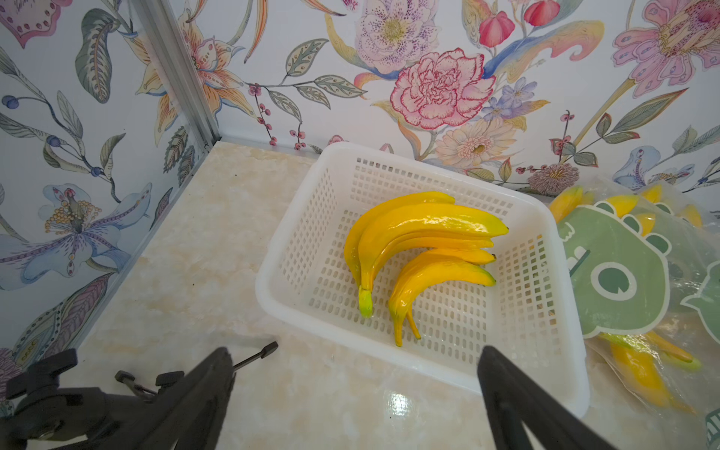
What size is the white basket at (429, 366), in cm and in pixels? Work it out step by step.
True size ≈ 35.3 cm
Opposite edges: (281, 221), (579, 320)
Apparent size = √((579 − 281)² + (320 − 221)²) = 314 px
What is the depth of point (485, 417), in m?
0.311
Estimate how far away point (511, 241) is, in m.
0.395
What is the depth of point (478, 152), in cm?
49.2
